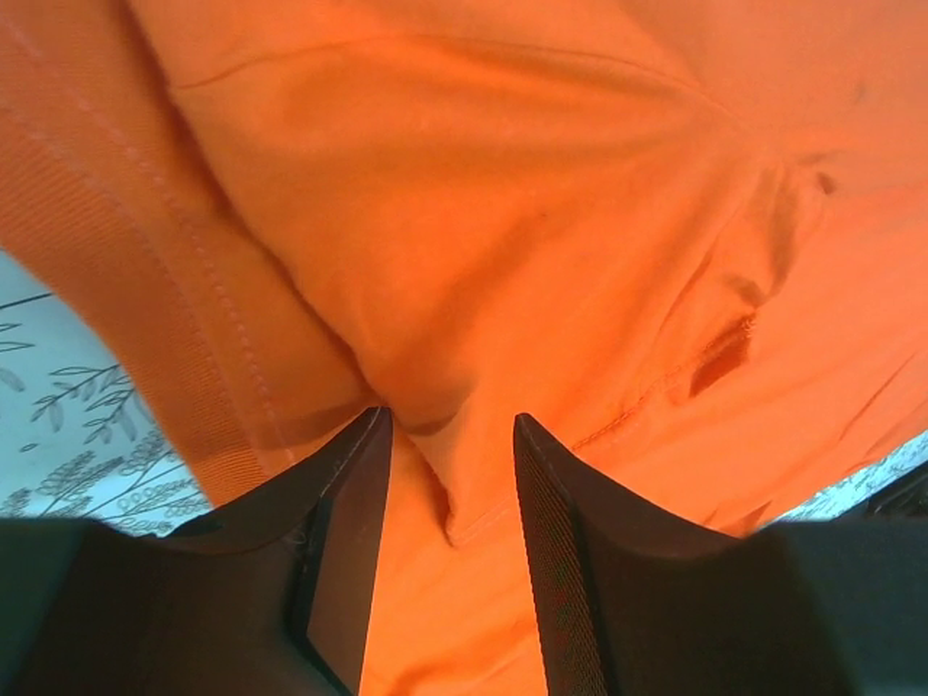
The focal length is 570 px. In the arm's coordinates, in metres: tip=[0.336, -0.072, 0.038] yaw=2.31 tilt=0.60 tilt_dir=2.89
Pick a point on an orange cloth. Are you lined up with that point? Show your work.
Orange cloth: at (627, 221)
Going straight down, the gripper lands at: (422, 393)
Offset right in the picture ≈ 0.070 m
Offset up in the picture ≈ 0.039 m
Picture right, in the arm's axes = (cos(yaw), sin(yaw)) = (cos(2.31), sin(2.31)) = (-0.674, 0.739)
Picture up, in the arm's axes = (-sin(yaw), cos(yaw)) = (-0.739, -0.674)
Move = offset right × picture right + offset up × picture up = 0.070 × (-0.674, 0.739) + 0.039 × (-0.739, -0.674) = (-0.076, 0.025) m
Goal = tip + move = (0.336, -0.072) + (-0.076, 0.025) = (0.260, -0.047) m
Distance to move = √((-0.076)² + 0.025²) = 0.080 m
Lined up (within 0.02 m)? 0.080 ≥ 0.02, so no
